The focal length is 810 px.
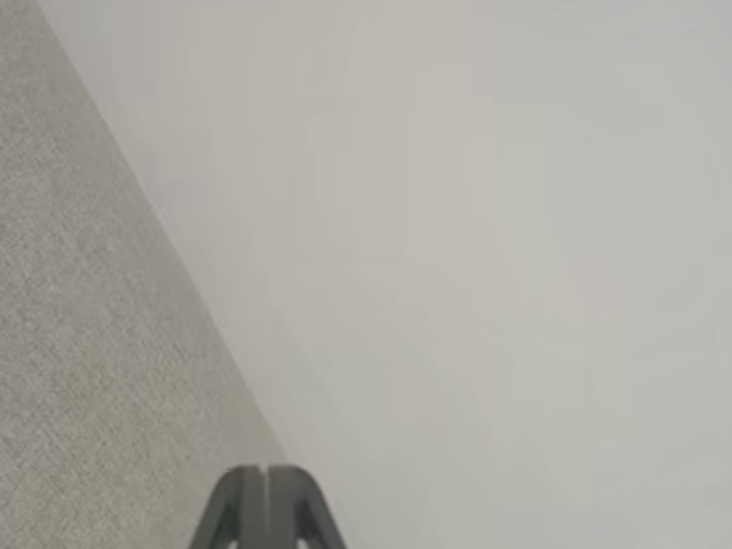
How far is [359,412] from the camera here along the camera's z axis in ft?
2.293

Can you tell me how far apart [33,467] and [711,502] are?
0.617m

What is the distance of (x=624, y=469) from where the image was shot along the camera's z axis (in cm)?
69.4

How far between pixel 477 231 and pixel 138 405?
36.5 centimetres

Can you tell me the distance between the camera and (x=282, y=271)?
25.56 inches

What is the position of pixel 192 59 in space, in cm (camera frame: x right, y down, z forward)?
(-12.5, -15.4, 58.5)

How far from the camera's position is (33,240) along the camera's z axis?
0.293 m

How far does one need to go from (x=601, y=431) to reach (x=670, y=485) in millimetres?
79

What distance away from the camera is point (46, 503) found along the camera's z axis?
0.238 m

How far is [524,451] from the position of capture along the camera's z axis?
0.700m

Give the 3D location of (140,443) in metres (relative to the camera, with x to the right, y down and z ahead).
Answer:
(-0.088, 0.066, 0.303)

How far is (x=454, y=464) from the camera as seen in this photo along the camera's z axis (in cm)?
71.3

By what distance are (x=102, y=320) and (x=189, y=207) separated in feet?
1.057

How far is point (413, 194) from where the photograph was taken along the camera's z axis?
618 millimetres

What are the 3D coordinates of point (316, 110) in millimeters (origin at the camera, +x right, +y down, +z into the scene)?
(-36, -118, 598)

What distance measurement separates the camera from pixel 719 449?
0.672 m
